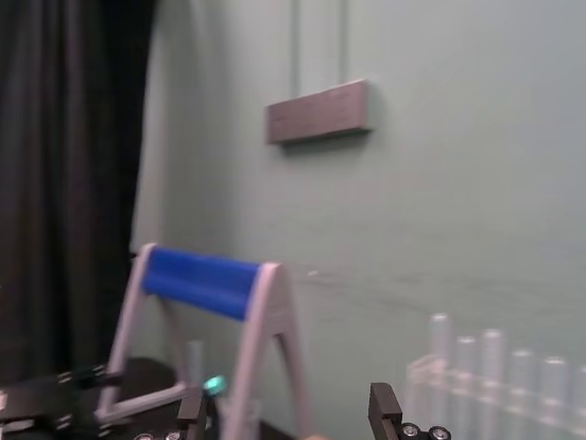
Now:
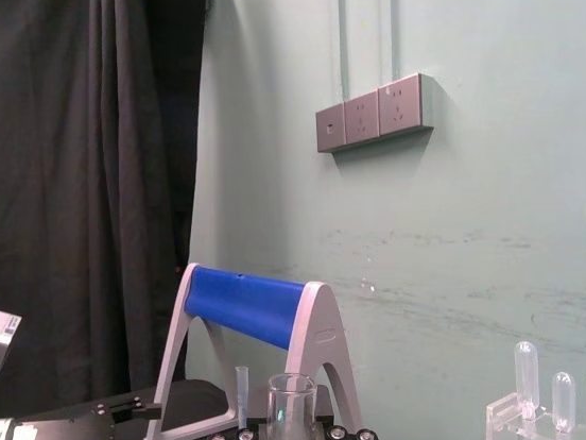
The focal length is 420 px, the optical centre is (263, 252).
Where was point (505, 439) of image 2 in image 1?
[422, 390]
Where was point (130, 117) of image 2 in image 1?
[80, 94]
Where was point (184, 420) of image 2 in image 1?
[135, 393]
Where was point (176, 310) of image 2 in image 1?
[132, 287]
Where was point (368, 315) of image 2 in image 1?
[308, 297]
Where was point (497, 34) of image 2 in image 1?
[430, 52]
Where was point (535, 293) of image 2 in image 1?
[450, 279]
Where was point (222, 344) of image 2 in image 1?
[175, 321]
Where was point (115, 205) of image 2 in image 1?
[60, 183]
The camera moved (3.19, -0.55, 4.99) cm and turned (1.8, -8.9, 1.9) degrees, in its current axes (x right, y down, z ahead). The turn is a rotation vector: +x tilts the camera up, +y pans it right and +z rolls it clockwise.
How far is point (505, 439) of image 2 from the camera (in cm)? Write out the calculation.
In image 1: (422, 390)
Lens distortion: small
With the camera's turn undone = (422, 390) rotated by (-1.8, 8.9, -1.9) degrees = (510, 409)
Shift in y = 409 − 439 = -30 px
Pixels from centre = 409 − 252 = 157 px
Depth = (focal length × move down − pixels from centre × move ahead) / shift = (420 × (-0.55) − 157 × 4.99) / (-30) = (-231 − 783.43) / (-30) = -1014.43 / (-30) = 33.8 cm
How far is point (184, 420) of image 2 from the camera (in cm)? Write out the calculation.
In image 1: (135, 393)
Lens distortion: small
With the camera's turn undone = (135, 393) rotated by (-1.8, 8.9, -1.9) degrees = (207, 406)
Shift in x = 207 − 184 = 23 px
Pixels from centre = 207 − 263 = -56 px
Depth = (focal length × move right − pixels from centre × move ahead) / shift = (420 × 3.19 − (-56) × 4.99) / 23 = (1339.8 − (-279.44)) / 23 = 1619.24 / 23 = 70.4 cm
